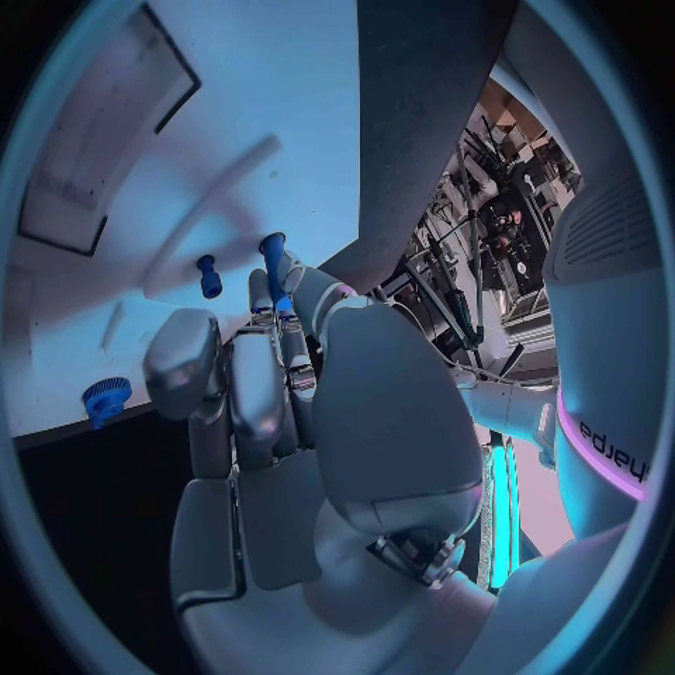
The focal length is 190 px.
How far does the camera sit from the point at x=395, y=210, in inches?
8.8 inches.
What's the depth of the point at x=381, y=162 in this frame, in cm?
13.1 centimetres.
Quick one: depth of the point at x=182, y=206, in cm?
6.8 centimetres.
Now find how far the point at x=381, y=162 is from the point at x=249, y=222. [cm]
11.4 centimetres.
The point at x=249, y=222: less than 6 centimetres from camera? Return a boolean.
False
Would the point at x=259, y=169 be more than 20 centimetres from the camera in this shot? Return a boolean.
False
